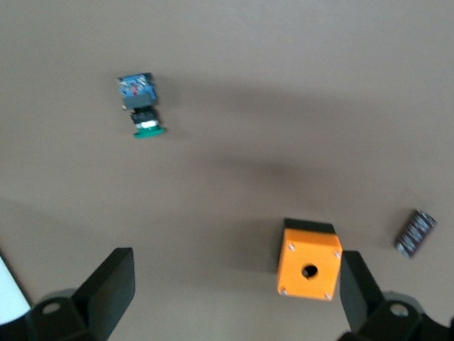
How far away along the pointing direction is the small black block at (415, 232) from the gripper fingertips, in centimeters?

30.2 cm

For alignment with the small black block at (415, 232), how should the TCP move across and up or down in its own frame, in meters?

0.220 m to the right, 0.116 m down

